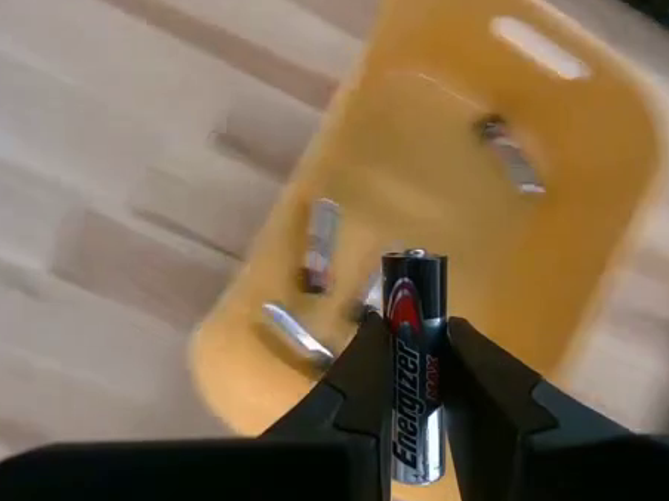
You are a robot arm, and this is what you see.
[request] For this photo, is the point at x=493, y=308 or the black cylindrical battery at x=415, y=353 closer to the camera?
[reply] the black cylindrical battery at x=415, y=353
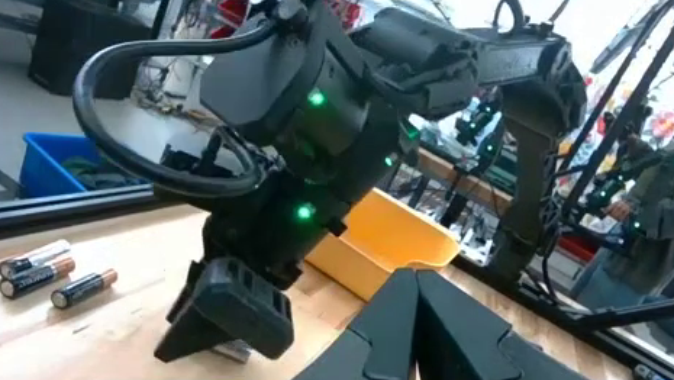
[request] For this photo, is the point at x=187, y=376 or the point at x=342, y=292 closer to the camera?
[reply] the point at x=187, y=376
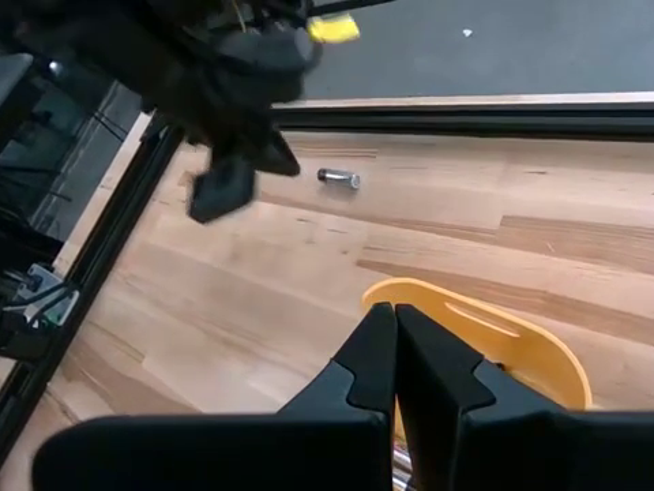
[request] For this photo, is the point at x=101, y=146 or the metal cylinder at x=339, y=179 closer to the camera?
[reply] the metal cylinder at x=339, y=179
